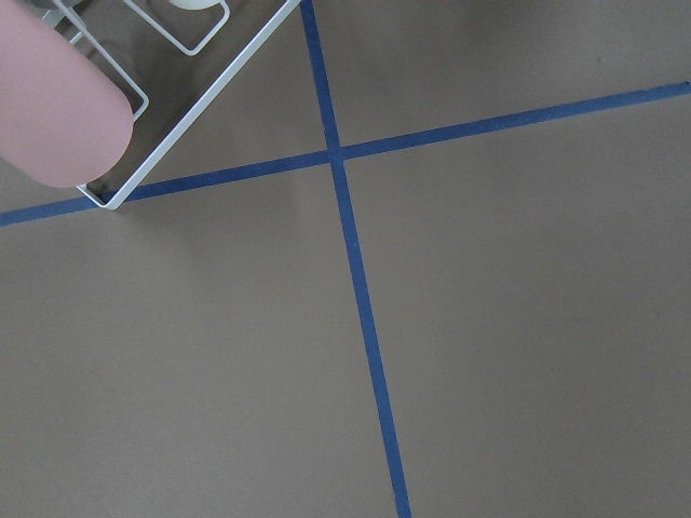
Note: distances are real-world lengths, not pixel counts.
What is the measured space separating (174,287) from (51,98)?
15.5 centimetres

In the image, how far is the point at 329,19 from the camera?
37.4 cm

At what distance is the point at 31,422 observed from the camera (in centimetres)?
37.0

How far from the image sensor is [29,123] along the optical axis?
0.26m

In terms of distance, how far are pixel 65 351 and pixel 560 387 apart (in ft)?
1.19

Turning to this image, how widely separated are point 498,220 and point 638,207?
0.10 metres

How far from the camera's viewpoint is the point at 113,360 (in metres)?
0.37

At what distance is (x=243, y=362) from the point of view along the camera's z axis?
36.8cm

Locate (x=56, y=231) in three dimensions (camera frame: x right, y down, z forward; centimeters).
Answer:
(-21.6, -2.3, 37.4)

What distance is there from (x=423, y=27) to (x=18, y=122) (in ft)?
0.90

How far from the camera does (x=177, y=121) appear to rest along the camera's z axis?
0.37 m

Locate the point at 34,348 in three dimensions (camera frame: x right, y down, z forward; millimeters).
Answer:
(-232, 64, 372)

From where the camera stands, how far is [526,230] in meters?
0.37

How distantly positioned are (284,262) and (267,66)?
0.15 m

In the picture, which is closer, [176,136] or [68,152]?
[68,152]

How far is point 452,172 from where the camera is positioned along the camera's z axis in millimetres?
369

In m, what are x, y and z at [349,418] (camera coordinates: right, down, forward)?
(0.002, 0.114, 0.366)

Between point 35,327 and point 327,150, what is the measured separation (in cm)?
25.4

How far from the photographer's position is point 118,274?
1.221 ft

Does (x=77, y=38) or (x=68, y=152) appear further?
(x=77, y=38)
